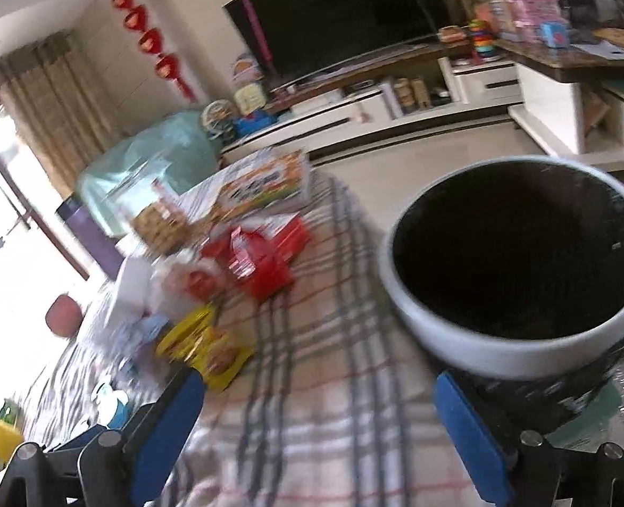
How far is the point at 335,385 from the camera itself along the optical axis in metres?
0.18

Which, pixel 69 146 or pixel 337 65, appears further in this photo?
pixel 69 146

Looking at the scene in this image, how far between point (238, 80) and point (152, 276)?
2.09 metres

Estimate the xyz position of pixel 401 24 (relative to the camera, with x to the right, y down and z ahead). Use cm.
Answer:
(45.7, -121.6, 137.1)

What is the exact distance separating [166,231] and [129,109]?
8.269ft

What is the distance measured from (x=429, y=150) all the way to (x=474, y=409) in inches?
61.94

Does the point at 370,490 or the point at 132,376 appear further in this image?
the point at 132,376

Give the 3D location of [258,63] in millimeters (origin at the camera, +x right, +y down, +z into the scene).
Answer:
(-319, -1139, 1699)

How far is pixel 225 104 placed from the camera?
77.73 inches

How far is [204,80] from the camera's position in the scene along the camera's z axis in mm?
2021

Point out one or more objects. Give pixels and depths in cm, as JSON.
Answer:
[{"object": "black liner", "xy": [522, 267], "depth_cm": 25.8}]

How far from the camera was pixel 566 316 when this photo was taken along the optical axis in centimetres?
22.6

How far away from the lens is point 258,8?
58.03 inches

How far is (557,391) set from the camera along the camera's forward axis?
118 mm

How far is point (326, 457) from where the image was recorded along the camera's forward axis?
147mm

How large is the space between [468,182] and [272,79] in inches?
72.20

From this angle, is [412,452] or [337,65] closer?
[412,452]

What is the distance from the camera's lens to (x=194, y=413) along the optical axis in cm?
9.6
